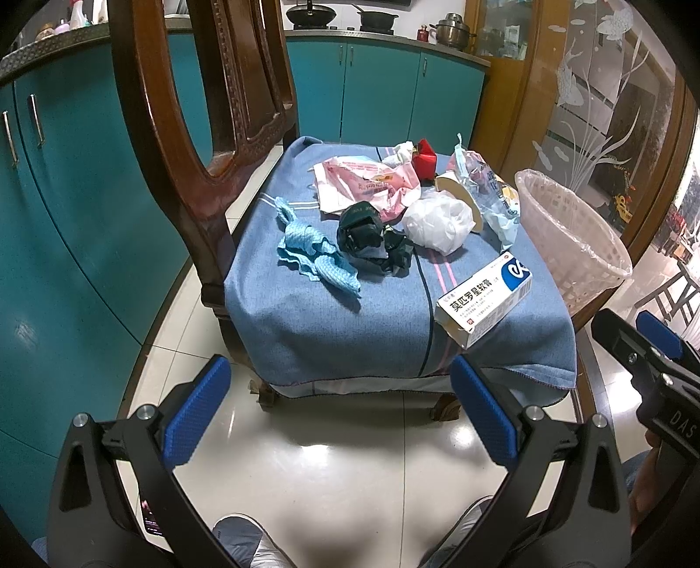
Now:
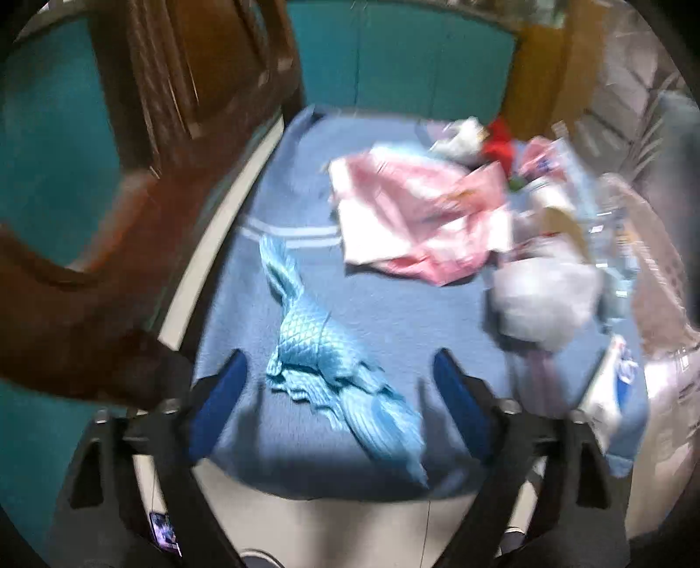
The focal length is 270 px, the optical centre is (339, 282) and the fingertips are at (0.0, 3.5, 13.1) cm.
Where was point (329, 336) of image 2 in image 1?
[309, 230]
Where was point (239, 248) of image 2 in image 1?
[260, 206]
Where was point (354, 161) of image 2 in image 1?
[326, 162]
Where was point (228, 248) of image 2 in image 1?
[254, 206]
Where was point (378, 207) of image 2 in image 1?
[339, 186]
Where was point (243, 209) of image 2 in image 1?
[262, 190]
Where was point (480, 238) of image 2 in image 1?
[397, 198]
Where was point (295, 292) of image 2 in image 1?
[293, 218]
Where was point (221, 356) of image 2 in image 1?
[250, 250]
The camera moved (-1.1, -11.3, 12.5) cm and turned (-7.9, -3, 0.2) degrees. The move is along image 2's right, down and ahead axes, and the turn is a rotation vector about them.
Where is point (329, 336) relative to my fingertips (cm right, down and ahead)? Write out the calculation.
Match in image 1: (309, 230)
Lens distortion: small
Without the rotation = (309, 230) rotated by (7.9, 3, -0.2) degrees = (322, 190)
Parallax in y = 190 − 336 = -146 px
Pixels from centre = 190 − 282 = -92 px
Depth = (focal length × move down − pixels from centre × move ahead) ÷ parallax = (270 × (-11.3) − (-92) × 12.5) ÷ (-146) = (-3051 − (-1150)) ÷ (-146) = -1901 ÷ (-146) = 13.0 cm
Right of the camera = (x − centre x) × depth ÷ focal length = (329 − 339) × 13.0 ÷ 270 = -0.5 cm
Down from the camera = (y − centre y) × depth ÷ focal length = (336 − 282) × 13.0 ÷ 270 = 2.6 cm
Offset = (right, down, depth) − fingertips = (-0.5, 2.6, 13.0) − (0.0, 3.5, 13.1) = (-0.5, -0.9, -0.1) cm
Would the fingertips close on that exact spot? yes
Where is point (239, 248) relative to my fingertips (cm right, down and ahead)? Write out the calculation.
Match in image 1: (260, 206)
Lens distortion: too large to triangulate
Depth ≈ 18.2 cm
Right of the camera ≈ -7.2 cm
Down from the camera ≈ -2.4 cm
Offset = (right, down, depth) − fingertips = (-7.2, -2.4, 18.2) − (0.0, 3.5, 13.1) = (-7.2, -5.9, 5.1) cm
Would the fingertips close on that exact spot? no
